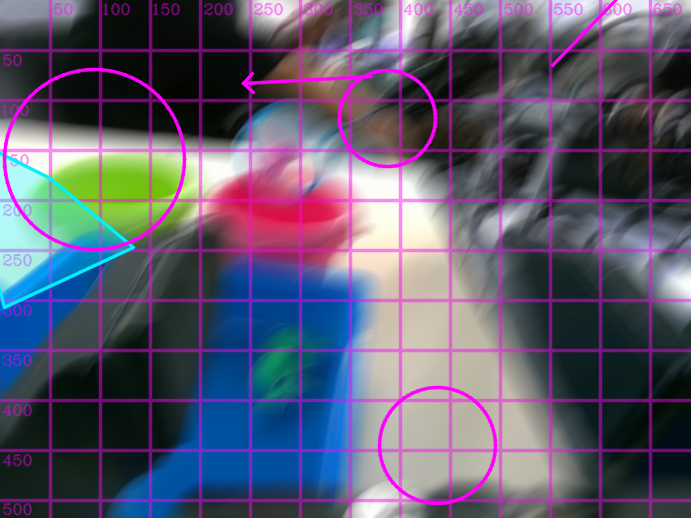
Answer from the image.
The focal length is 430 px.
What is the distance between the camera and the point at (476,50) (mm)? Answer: 288
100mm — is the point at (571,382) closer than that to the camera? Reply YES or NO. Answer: YES
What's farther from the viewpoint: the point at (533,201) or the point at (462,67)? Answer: point at (533,201)
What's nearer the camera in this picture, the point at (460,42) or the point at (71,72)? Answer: point at (460,42)
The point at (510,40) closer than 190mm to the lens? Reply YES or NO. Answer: NO
